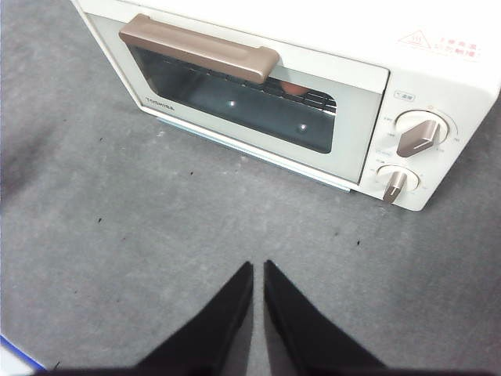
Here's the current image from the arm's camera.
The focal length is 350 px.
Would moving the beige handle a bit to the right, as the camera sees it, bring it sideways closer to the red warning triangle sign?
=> Yes.
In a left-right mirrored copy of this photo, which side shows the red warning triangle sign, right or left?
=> Left.
